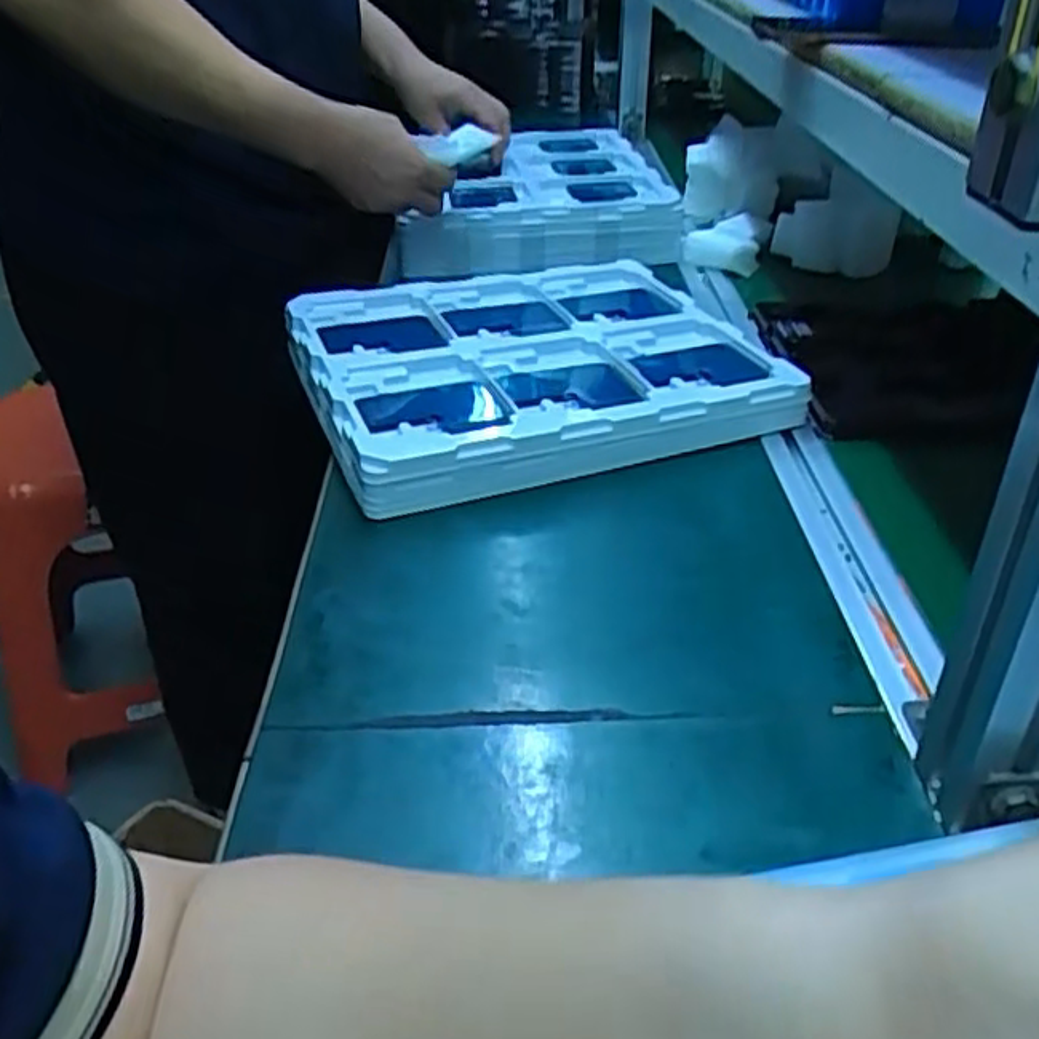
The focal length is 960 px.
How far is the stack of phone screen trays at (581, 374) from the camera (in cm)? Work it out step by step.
Edge pixels: (339, 470), (803, 371)
Physical size ≈ 36.1 cm
Size in the image = √((803 − 339)² + (470 − 371)²) = 474 px
Distance from the camera = focal length × physical size ÷ size in the image = 960 × 36.1 ÷ 474 = 73.1 cm
